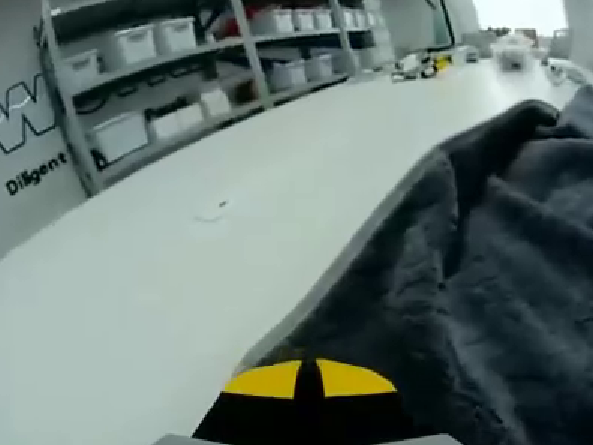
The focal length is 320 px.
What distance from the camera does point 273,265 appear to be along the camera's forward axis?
0.719 feet

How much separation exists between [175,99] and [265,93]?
2.655 feet

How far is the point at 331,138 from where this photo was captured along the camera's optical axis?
493 mm

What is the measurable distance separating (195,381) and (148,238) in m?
0.232

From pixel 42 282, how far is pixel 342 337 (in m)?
0.404

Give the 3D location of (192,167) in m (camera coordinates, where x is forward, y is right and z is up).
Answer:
(0.615, -0.211, 0.112)

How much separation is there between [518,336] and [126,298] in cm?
26.7

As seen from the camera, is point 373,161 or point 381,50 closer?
point 373,161

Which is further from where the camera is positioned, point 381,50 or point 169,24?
point 381,50

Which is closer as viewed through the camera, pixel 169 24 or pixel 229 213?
pixel 229 213

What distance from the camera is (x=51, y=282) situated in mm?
307

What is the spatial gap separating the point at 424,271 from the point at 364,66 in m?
4.275

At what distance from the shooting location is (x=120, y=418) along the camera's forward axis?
0.407ft

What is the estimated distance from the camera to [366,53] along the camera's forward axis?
3.780 metres

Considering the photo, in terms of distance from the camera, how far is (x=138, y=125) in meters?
1.967

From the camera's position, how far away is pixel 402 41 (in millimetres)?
4827

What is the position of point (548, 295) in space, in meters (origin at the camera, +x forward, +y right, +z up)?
(0.116, 0.123, -0.036)

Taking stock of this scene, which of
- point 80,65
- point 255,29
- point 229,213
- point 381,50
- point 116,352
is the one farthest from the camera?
point 381,50

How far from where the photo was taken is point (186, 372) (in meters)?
0.148

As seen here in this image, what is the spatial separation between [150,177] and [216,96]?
205.0 centimetres

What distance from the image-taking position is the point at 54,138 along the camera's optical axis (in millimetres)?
1783

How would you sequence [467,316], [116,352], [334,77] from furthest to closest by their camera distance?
[334,77], [116,352], [467,316]

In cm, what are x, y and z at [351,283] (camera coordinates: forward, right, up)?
(15.2, 2.7, -3.0)
